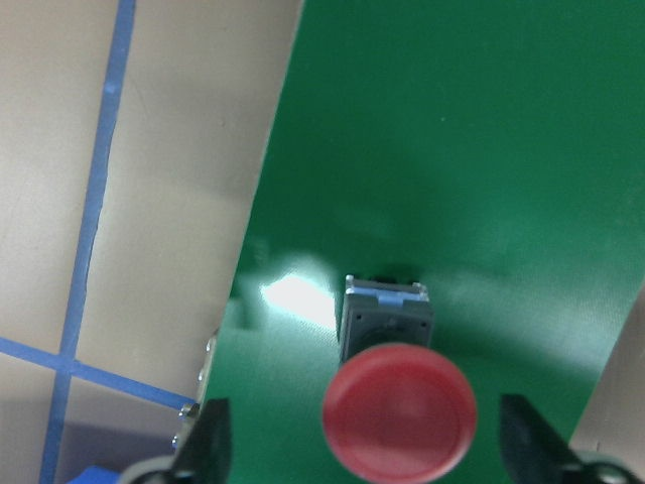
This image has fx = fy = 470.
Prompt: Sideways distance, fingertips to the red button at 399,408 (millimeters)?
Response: That's 12 mm right.

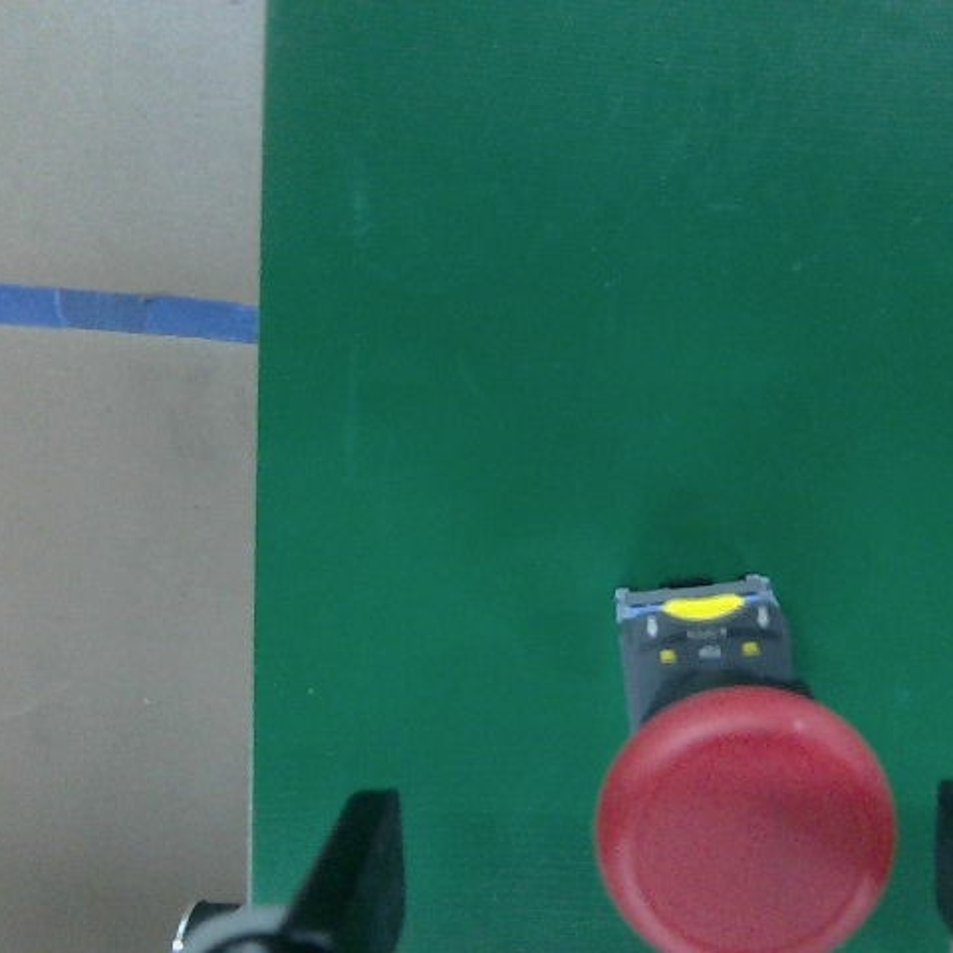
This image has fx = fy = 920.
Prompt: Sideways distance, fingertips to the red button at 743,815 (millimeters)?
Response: That's 12 mm right.

